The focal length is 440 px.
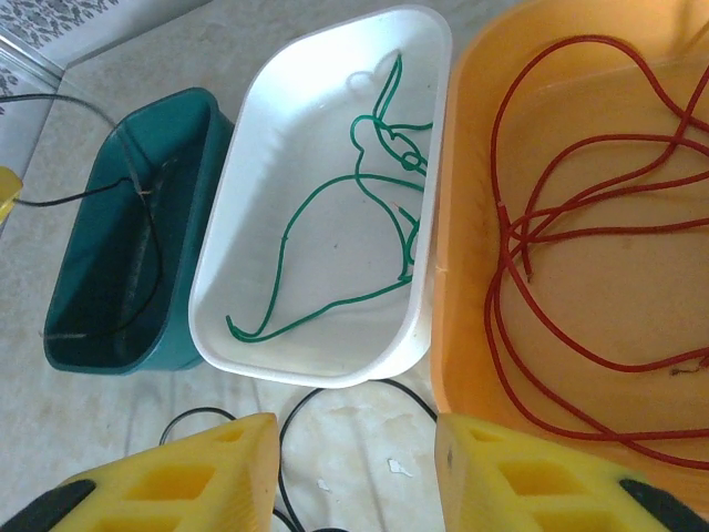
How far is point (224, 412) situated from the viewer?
32.7cm

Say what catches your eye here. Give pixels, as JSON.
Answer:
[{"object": "white bin", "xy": [321, 371]}]

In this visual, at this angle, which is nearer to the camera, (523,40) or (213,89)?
(523,40)

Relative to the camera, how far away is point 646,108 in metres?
0.24

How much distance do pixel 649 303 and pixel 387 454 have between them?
0.16 metres

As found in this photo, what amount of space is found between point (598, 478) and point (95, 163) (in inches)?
18.62

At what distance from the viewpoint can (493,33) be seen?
0.24m

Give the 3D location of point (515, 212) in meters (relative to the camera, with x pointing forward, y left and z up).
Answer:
(0.262, -0.097, 0.035)

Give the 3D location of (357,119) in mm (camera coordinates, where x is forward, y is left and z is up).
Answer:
(327, -2, 114)

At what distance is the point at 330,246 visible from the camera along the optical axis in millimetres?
325

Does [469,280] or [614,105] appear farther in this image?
[614,105]

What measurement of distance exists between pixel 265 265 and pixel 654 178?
10.12 inches

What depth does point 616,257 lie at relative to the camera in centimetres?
22.9

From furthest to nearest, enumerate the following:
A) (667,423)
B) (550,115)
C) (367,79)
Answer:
(367,79) → (550,115) → (667,423)

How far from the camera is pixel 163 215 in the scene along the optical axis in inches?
17.36

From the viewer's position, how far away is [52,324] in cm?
36.7

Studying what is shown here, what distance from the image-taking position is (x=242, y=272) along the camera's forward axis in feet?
1.04

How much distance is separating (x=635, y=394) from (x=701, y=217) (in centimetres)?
9.4
